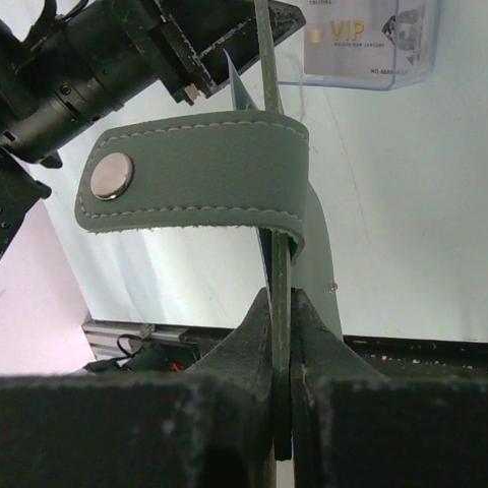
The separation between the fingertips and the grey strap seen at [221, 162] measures 7.3 cm.
